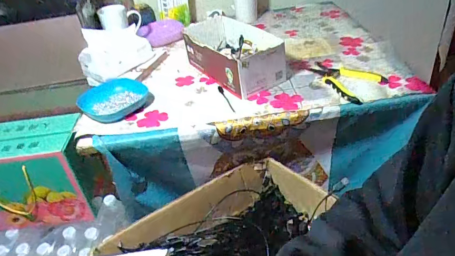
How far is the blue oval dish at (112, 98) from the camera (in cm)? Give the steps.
Opposite edges: (84, 114), (146, 85)
Real span across the view ~ 14.9 cm
Span in the image = sqrt((146 - 84)**2 + (114 - 85)**2) = 68 px
Focal length ~ 360 px
Depth = focal length * real span / span in the image = 360 * 14.9 / 68 = 78.9 cm
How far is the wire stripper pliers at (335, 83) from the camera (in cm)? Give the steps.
Opposite edges: (306, 68), (387, 83)
Real span across the view ~ 17.8 cm
Span in the image = sqrt((387 - 306)**2 + (83 - 68)**2) = 82 px
Depth = focal length * real span / span in the image = 360 * 17.8 / 82 = 78.1 cm
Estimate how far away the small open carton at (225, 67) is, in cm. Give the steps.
Opposite edges: (183, 30), (285, 80)
Real span across the view ~ 27.0 cm
Span in the image = sqrt((285 - 183)**2 + (80 - 30)**2) = 114 px
Depth = focal length * real span / span in the image = 360 * 27.0 / 114 = 85.3 cm
